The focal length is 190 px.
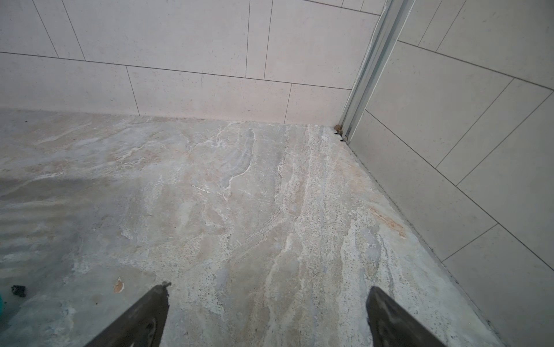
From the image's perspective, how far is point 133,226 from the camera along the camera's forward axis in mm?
204

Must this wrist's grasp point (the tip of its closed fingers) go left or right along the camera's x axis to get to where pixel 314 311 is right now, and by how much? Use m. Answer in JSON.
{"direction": "right", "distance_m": 0.038}

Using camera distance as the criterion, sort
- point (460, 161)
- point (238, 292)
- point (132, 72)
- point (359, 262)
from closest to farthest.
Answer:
point (238, 292), point (359, 262), point (460, 161), point (132, 72)

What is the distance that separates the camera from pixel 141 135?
1.059 ft

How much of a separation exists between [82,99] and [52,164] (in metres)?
0.151

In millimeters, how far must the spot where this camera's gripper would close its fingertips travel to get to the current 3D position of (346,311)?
121

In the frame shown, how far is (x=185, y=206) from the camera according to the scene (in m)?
0.231

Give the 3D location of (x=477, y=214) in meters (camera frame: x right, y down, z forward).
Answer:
(0.260, 0.041, 0.243)

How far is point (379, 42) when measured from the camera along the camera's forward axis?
1.203 ft

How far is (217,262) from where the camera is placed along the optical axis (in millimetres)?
189

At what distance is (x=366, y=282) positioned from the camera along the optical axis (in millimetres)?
196

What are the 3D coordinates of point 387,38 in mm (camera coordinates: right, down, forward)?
(215, -243, 357)

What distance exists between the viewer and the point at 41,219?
196mm

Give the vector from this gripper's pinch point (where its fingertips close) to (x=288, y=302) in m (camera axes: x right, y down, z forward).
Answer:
(0.016, 0.051, 0.078)

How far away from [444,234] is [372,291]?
0.915ft

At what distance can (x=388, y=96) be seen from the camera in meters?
0.367

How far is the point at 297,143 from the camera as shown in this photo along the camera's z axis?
0.376 m

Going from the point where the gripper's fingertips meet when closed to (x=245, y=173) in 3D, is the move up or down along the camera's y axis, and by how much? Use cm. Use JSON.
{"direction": "up", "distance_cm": 6.0}

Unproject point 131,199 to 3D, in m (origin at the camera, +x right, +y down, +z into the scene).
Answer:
(-0.163, 0.021, 0.228)

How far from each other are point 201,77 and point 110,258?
299 millimetres

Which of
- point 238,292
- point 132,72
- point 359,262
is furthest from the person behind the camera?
point 132,72

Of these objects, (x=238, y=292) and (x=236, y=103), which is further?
(x=236, y=103)

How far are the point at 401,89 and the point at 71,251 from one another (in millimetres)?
492

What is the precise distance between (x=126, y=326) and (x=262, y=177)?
231mm

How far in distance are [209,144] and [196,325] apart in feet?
0.809

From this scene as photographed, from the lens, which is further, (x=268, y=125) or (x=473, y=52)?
(x=268, y=125)
